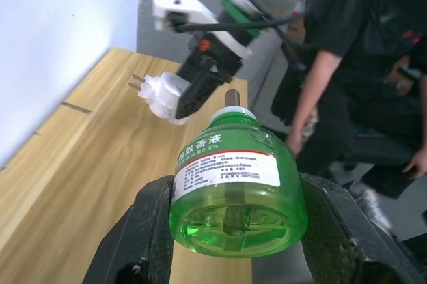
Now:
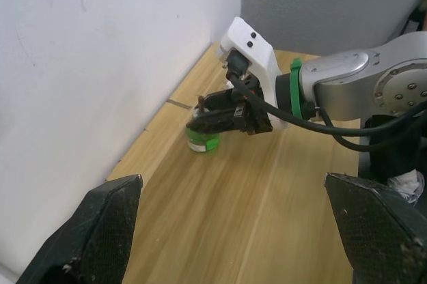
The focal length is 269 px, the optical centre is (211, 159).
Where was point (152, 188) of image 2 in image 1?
[49, 196]
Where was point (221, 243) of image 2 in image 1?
hidden
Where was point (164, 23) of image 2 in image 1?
[58, 19]
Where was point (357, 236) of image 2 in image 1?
on the gripper
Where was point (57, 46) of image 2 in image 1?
out of view
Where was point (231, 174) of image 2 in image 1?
[138, 176]
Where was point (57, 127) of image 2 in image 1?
out of view
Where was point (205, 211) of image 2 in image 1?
[114, 214]
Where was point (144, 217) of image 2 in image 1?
[41, 228]
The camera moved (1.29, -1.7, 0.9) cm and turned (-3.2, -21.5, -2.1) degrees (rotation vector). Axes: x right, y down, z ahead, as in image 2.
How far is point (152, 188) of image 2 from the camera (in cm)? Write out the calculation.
Same point in image 1: (49, 196)
Lens distortion: small
Corrected for the turn = (49, 196) rotated by (3.2, 21.5, 2.1) degrees = (165, 173)
Parallax in y = 173 − 188 = -15 px
Pixels from centre = 173 − 159 = 14 px
Depth = (focal length × move down − pixels from centre × move ahead) / parallax = (269 × (-1.7) − 14 × 0.9) / (-15) = (-457.3 − 12.6) / (-15) = -469.9 / (-15) = 31.3 cm
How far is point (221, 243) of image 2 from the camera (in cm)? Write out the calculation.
Same point in image 1: hidden, so can't triangulate
Estimated depth ≈ 26.8 cm
